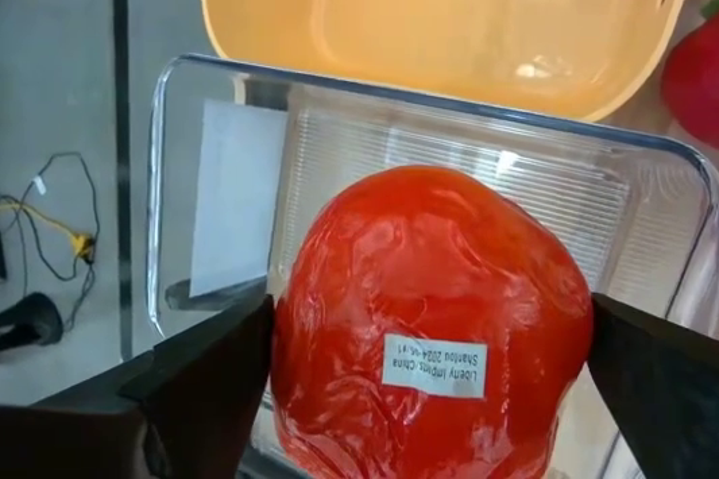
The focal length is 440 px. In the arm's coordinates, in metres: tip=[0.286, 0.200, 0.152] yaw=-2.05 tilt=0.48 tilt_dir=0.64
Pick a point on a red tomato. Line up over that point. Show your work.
Red tomato: pixel (430, 317)
Where the gripper would land: (427, 316)
Gap right in the image ≈ 0.010 m
Gap up in the image ≈ 0.009 m
Image right, in the arm's axes = (cos(yaw), sin(yaw)) = (cos(-2.05), sin(-2.05)) = (-0.461, -0.887)
Image up, in the arm's axes = (-sin(yaw), cos(yaw)) = (0.887, -0.461)
Move = gap right · image right + gap up · image up = 0.010 · (-0.461, -0.887) + 0.009 · (0.887, -0.461) = (0.003, -0.013) m
Target = tip + move = (0.286, 0.200) + (0.003, -0.013) = (0.289, 0.187) m
Distance to move = √(0.003² + (-0.013)²) = 0.013 m
Lined up already (within 0.02 m)? 0.013 < 0.02, so yes
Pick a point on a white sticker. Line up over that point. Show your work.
White sticker: pixel (435, 364)
Where the gripper would land: (427, 316)
Gap right in the image ≈ 0.011 m
Gap up in the image ≈ 0.000 m
Image right, in the arm's axes = (cos(yaw), sin(yaw)) = (cos(-2.05), sin(-2.05)) = (-0.461, -0.887)
Image up, in the arm's axes = (-sin(yaw), cos(yaw)) = (0.887, -0.461)
Move = gap right · image right + gap up · image up = 0.011 · (-0.461, -0.887) + 0.000 · (0.887, -0.461) = (-0.005, -0.010) m
Target = tip + move = (0.286, 0.200) + (-0.005, -0.010) = (0.281, 0.190) m
Distance to move = √((-0.005)² + (-0.010)²) = 0.011 m
Lined up already (within 0.02 m)? 0.011 < 0.02, so yes
